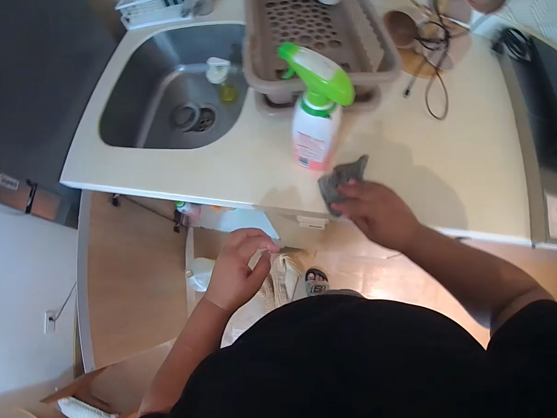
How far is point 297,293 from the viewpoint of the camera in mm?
1252

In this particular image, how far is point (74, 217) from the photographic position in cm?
63.4

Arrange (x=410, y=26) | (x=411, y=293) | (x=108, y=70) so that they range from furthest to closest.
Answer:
(x=411, y=293), (x=108, y=70), (x=410, y=26)

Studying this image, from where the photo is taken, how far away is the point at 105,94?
1.920 feet

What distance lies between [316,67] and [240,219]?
1013 millimetres

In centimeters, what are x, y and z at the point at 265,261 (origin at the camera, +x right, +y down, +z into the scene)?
(-2.0, 7.9, 42.1)

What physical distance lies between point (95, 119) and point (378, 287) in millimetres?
1301

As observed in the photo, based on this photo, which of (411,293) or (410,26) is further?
(411,293)

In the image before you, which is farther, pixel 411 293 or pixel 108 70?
pixel 411 293

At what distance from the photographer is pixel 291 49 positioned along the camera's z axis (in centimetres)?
28.1

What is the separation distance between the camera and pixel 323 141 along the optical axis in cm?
37.1

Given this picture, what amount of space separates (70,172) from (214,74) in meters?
0.443

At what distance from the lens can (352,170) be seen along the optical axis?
0.475m

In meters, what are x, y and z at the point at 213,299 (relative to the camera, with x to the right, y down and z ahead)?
(-0.092, 0.128, 0.379)

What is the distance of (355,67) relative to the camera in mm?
489

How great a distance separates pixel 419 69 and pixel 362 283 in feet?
3.277

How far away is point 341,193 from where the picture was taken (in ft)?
1.489

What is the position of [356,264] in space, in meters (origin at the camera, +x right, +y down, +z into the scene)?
(0.369, 0.260, 1.283)

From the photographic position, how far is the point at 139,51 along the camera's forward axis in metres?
0.626

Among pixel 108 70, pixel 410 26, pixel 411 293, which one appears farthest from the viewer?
pixel 411 293

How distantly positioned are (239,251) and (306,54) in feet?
0.888

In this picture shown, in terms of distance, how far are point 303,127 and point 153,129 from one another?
0.592 m
